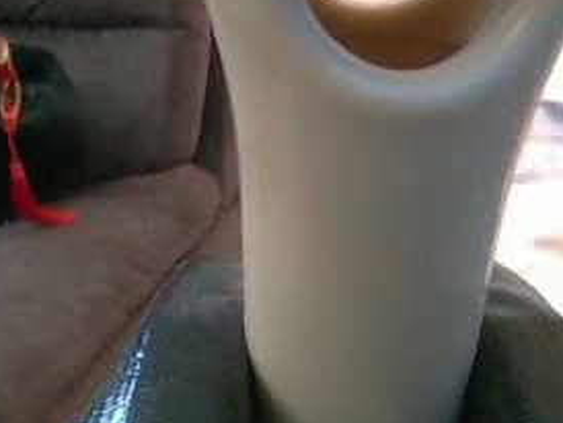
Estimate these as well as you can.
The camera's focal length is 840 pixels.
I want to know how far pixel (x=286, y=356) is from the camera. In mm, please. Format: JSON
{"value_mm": 69}
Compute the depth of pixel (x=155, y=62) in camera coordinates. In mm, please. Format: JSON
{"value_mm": 1016}
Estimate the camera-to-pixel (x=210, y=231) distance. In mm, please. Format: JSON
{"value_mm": 1049}
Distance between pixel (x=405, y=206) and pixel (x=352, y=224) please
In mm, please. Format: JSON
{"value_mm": 4}
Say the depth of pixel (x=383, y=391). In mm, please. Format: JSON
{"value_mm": 68}
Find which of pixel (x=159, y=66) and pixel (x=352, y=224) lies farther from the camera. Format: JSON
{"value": "pixel (x=159, y=66)"}
